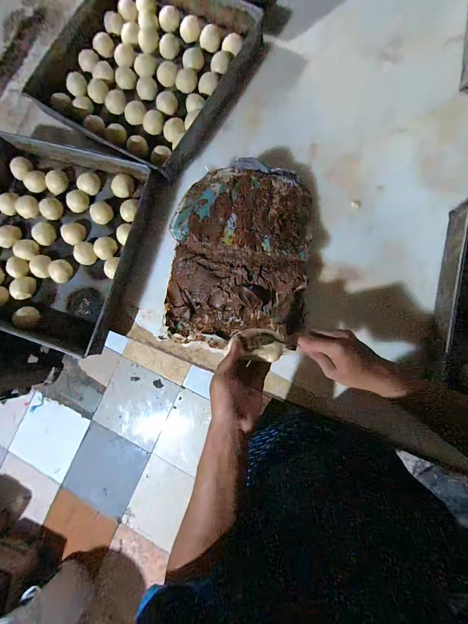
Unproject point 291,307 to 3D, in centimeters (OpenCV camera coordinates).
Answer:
(11.5, -0.8, 52.1)

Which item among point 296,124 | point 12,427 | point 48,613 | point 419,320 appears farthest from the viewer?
point 12,427

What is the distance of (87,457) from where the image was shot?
5.407 feet

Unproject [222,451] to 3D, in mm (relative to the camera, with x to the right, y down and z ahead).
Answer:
(-16, 190, 359)

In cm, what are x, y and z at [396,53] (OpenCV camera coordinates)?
(35.5, -56.3, 57.2)

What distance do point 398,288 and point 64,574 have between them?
2248 mm

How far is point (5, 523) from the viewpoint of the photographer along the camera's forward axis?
155.3cm

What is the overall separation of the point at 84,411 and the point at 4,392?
54.3cm

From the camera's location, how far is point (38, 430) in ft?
5.692

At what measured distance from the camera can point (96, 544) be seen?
1.574 m

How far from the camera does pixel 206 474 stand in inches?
14.36

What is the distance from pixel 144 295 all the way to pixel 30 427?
1815 millimetres

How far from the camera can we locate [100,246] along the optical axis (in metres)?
0.590

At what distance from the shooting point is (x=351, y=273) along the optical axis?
520 mm

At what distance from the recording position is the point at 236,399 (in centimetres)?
36.8

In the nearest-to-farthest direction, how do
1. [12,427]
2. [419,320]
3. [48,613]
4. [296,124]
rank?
1. [419,320]
2. [296,124]
3. [48,613]
4. [12,427]

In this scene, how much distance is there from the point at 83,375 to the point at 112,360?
220 millimetres

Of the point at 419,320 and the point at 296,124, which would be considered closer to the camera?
the point at 419,320

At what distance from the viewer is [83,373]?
1656 millimetres

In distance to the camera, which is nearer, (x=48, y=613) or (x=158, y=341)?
(x=158, y=341)

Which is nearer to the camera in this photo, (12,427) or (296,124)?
(296,124)

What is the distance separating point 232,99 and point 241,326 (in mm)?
509

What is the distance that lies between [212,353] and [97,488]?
1.647m
